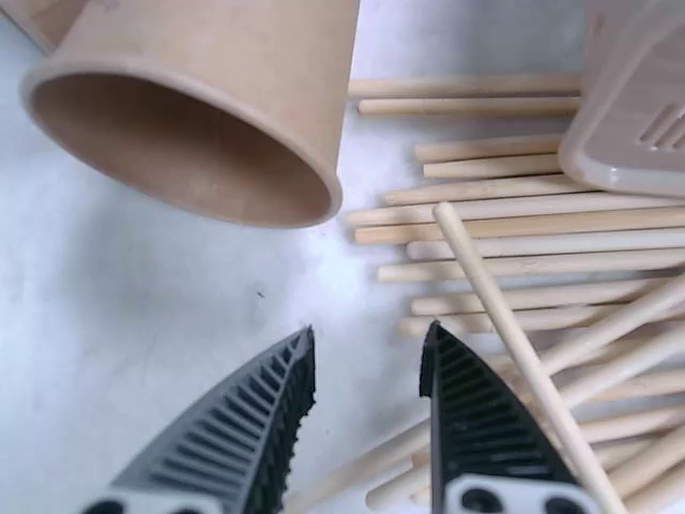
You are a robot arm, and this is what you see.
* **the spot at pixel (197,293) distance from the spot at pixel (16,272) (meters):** 0.068
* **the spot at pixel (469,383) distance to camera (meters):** 0.104
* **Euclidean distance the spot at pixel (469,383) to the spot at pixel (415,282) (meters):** 0.060
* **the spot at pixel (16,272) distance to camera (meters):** 0.177
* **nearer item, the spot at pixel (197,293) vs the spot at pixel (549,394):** spot at pixel (549,394)
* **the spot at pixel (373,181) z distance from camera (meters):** 0.170
